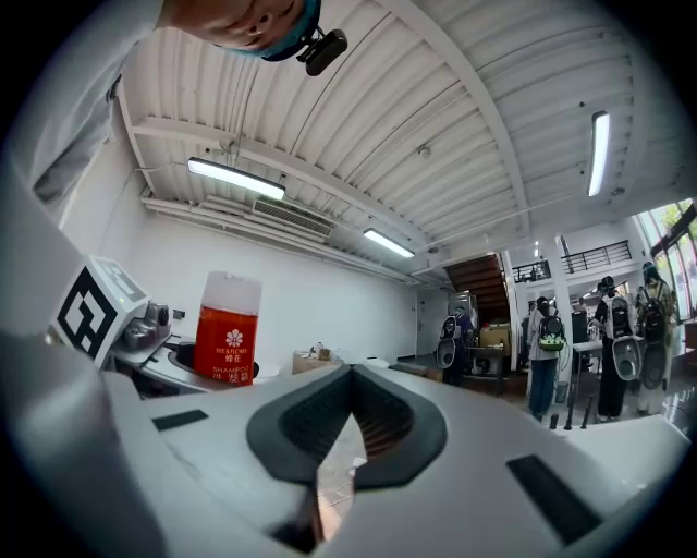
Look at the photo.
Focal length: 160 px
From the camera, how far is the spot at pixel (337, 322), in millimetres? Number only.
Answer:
3308
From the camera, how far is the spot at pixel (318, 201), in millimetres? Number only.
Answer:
2244
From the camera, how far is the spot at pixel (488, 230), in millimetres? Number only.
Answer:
2441
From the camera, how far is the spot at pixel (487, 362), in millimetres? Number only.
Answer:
2369
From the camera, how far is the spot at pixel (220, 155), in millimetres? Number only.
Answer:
1326
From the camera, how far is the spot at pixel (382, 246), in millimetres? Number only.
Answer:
3450
